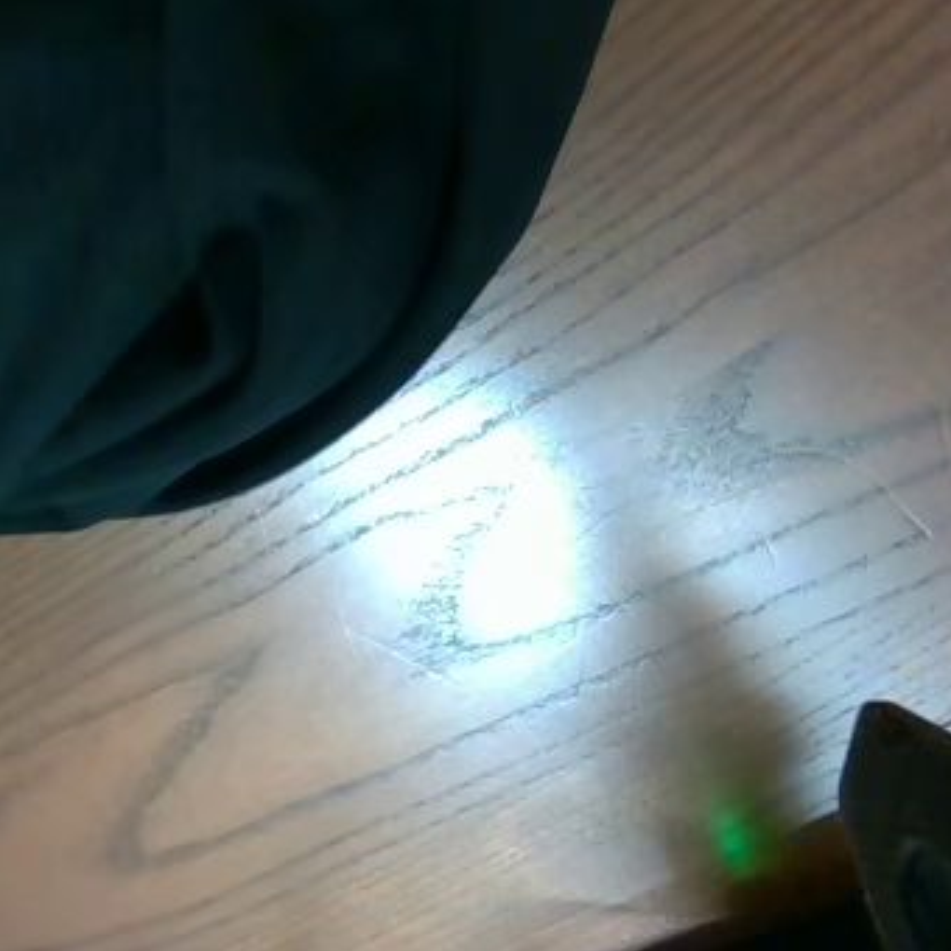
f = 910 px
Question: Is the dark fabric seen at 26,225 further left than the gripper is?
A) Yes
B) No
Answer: A

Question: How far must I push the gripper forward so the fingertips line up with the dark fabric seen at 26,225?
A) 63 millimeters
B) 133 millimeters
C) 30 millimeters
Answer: B

